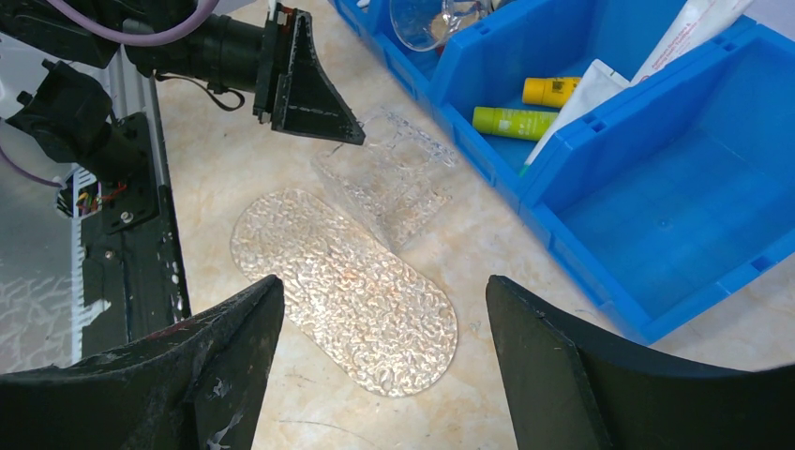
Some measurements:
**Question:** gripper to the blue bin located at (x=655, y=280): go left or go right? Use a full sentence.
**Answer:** To line up with the blue bin located at (x=655, y=280), the gripper must shift right.

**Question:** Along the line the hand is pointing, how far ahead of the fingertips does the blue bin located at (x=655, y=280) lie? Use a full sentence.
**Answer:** Looking down the gripper's axis, the fingertips are behind the blue bin located at (x=655, y=280) by 0.117m.

